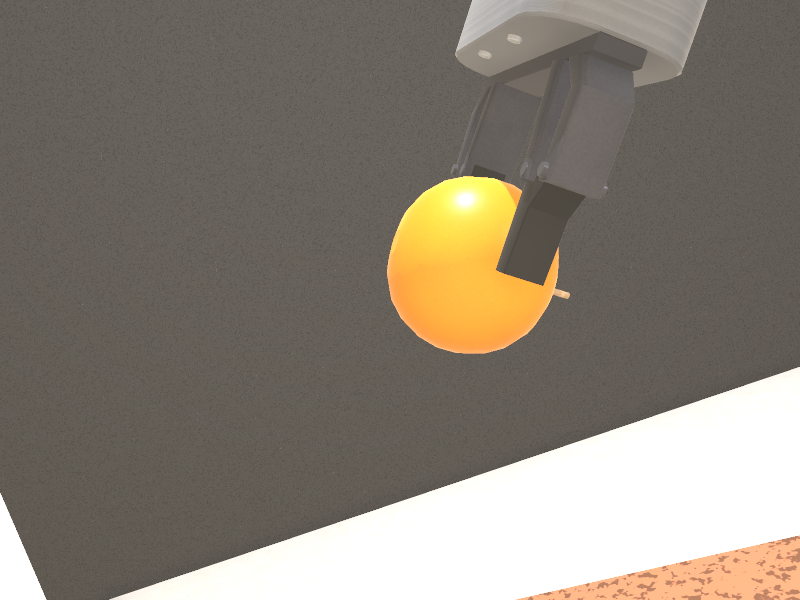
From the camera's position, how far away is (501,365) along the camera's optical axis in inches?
100.85

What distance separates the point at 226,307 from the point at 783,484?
1.71 meters

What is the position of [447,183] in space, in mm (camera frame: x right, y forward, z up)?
(17, 263, 41)

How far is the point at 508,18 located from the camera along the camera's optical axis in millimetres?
234

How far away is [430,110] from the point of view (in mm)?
2410

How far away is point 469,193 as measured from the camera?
253mm

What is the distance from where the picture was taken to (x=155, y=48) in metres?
2.30

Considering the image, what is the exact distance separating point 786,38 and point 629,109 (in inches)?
106.49

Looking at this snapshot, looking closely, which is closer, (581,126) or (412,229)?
(581,126)

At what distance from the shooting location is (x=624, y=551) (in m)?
1.92

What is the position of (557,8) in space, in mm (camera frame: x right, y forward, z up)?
(45, 214, 83)

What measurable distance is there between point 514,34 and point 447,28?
227.2 centimetres

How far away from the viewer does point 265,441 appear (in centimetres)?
251.9

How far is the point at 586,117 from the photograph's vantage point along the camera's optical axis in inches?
8.43

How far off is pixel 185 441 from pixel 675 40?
246.9 cm

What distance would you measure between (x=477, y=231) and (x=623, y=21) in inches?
2.96

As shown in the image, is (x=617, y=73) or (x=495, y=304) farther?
(x=495, y=304)

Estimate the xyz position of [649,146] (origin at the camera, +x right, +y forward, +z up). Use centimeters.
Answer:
(83.1, 249.9, 51.1)

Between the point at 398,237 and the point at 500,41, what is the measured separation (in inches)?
2.98

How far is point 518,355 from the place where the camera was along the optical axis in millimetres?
2562

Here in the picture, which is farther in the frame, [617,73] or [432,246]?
[432,246]
